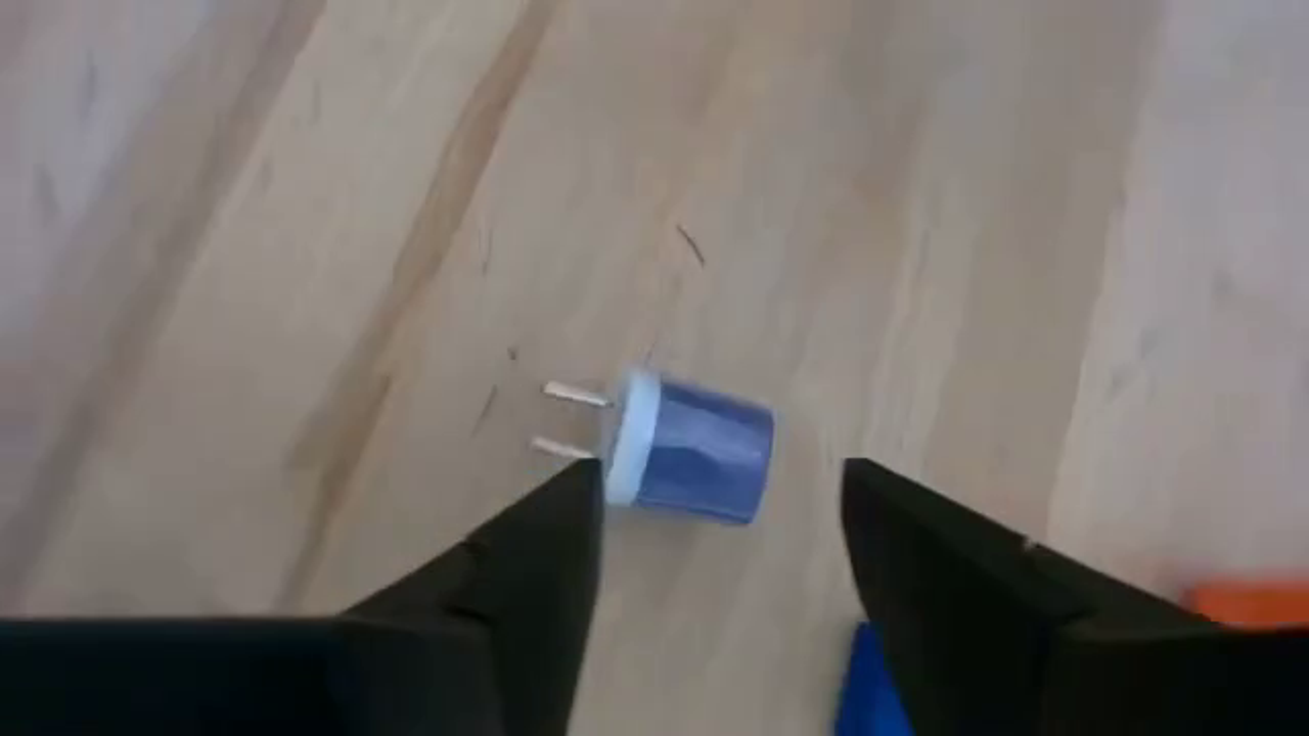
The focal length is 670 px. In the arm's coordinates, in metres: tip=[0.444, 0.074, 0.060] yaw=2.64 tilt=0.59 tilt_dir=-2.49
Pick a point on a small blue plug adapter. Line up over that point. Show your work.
Small blue plug adapter: at (694, 450)
Where the gripper would land: (664, 485)
Offset right in the image ≈ 0.006 m
Offset up in the image ≈ 0.008 m
Image right, in the arm's axes = (cos(yaw), sin(yaw)) = (cos(2.64), sin(2.64)) = (-0.877, 0.481)
Image up, in the arm's axes = (-sin(yaw), cos(yaw)) = (-0.481, -0.877)
Move = offset right · image right + offset up · image up = 0.006 · (-0.877, 0.481) + 0.008 · (-0.481, -0.877) = (-0.009, -0.004) m
Goal = tip + move = (0.444, 0.074) + (-0.009, -0.004) = (0.435, 0.070) m
Distance to move = √((-0.009)² + (-0.004)²) = 0.010 m
Lined up to begin with (within 0.02 m)? 0.010 < 0.02, so yes
